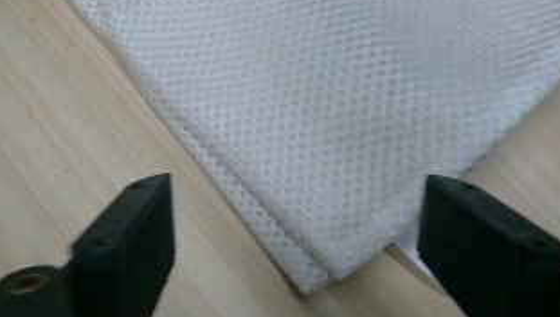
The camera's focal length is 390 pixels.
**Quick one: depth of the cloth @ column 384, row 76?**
around 15.8 cm

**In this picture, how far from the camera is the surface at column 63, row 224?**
around 15.4 cm

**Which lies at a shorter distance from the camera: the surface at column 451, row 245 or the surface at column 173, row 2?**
the surface at column 451, row 245

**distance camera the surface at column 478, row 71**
around 15.6 cm

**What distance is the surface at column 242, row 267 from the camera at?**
around 14.6 cm

